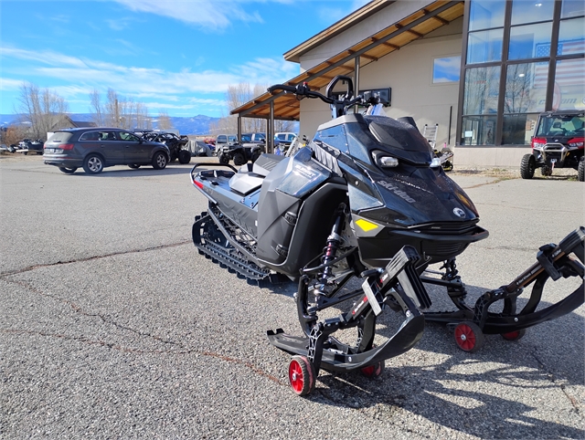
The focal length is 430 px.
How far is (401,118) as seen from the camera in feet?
9.68

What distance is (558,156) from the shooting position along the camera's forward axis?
13.4 meters

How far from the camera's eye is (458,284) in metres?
2.97

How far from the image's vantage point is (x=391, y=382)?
2428 mm

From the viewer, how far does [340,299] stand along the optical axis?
8.41ft

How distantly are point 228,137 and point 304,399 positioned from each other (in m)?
38.9

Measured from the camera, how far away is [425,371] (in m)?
2.56

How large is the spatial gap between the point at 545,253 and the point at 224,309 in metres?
2.27

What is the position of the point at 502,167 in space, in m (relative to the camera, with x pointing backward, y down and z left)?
(-16.86, -2.06, -8.21)

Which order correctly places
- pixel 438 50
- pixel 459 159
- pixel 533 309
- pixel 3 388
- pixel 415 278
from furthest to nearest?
pixel 438 50
pixel 459 159
pixel 533 309
pixel 3 388
pixel 415 278

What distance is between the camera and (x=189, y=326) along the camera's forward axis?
3.08 metres

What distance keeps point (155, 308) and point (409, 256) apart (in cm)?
226

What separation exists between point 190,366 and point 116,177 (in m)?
13.4

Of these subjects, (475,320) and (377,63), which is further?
(377,63)

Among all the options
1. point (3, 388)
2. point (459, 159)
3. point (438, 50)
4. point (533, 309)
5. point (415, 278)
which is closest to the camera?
point (415, 278)

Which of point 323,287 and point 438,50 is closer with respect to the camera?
point 323,287

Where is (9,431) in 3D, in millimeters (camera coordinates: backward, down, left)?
(-1941, 954, 1275)

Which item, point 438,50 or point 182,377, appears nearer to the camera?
point 182,377

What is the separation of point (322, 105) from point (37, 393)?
24650 millimetres

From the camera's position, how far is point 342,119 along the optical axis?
2645 millimetres

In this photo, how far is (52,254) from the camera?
4770 millimetres

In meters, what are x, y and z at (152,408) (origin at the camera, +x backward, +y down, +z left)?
(-2.12, 0.93, 0.69)

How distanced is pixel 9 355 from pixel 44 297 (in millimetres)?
1003
